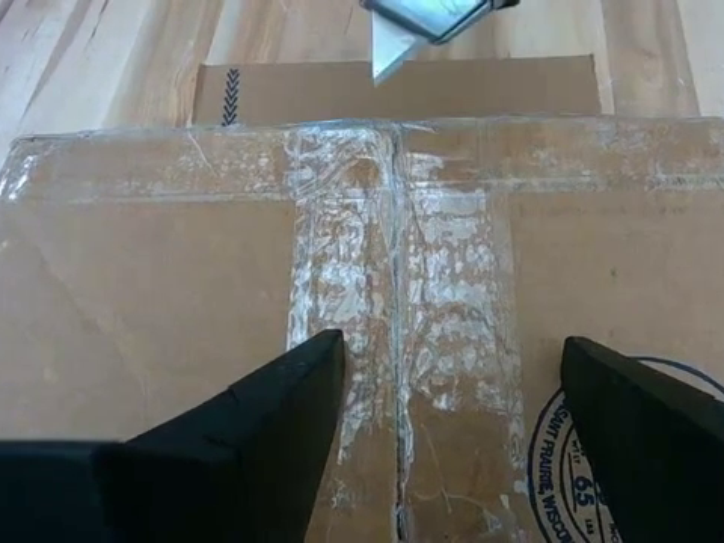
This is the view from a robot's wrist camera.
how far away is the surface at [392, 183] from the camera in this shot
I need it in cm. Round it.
Roughly 13 cm.
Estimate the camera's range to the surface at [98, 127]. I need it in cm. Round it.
Roughly 25 cm.
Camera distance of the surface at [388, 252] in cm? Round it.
Roughly 12 cm.
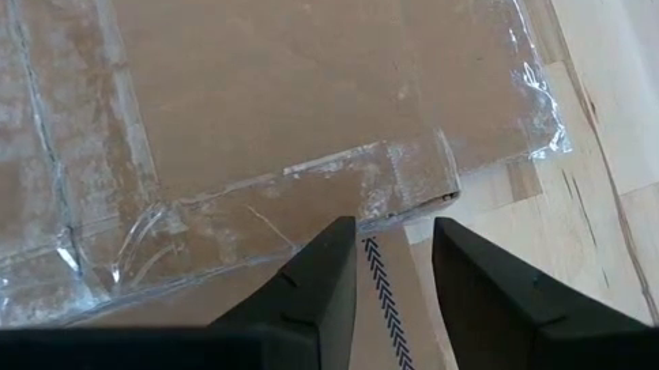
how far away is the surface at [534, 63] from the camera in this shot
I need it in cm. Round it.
Roughly 24 cm.
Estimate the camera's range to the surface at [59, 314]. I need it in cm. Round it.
Roughly 12 cm.
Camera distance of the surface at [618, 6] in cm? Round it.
Roughly 25 cm.
